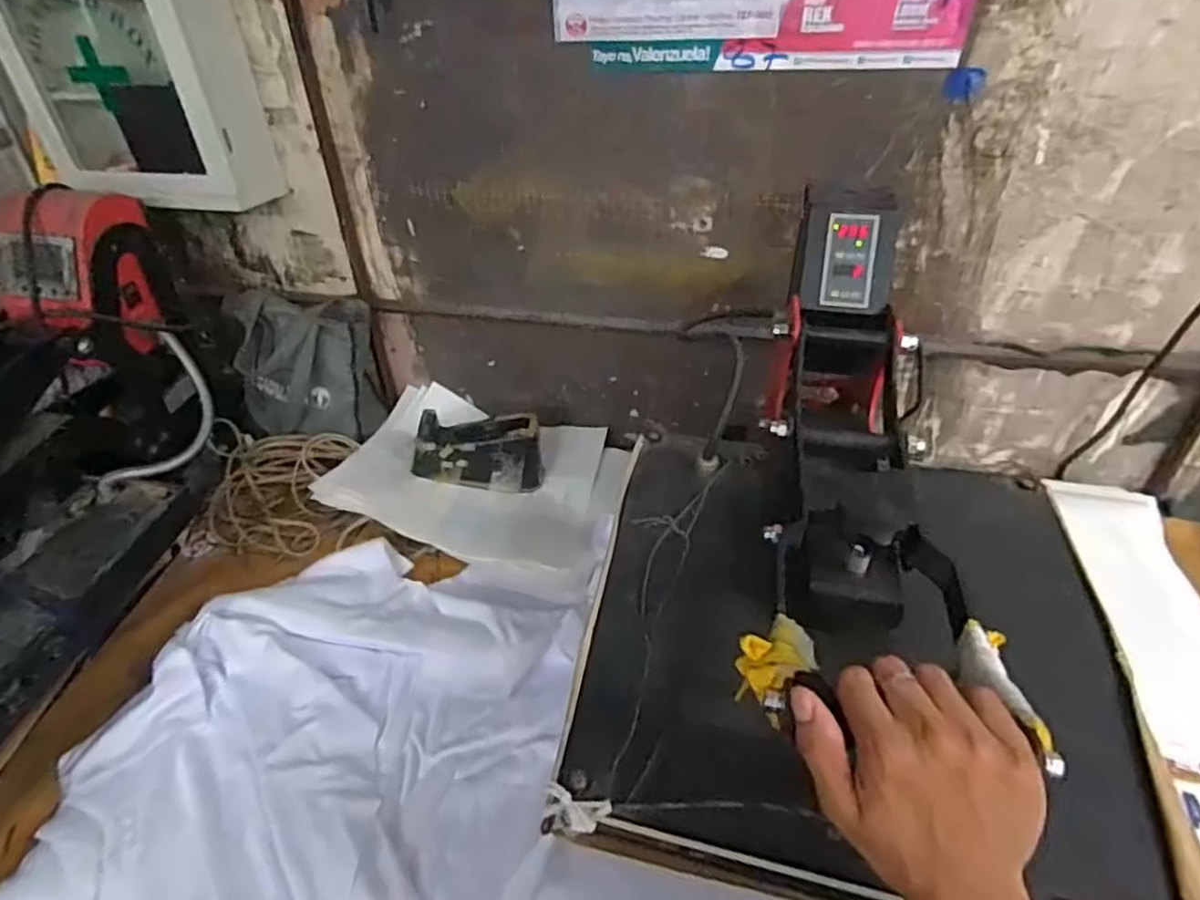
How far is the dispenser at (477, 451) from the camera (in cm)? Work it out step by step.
Endpoints: (413, 447), (541, 454)
Actual size ≈ 20.8 cm
Size in the image = √((541 − 413)² + (454 − 447)²) = 128 px
Focal length ≈ 670 px
Depth = focal length × actual size / size in the image = 670 × 20.8 / 128 = 108.9 cm
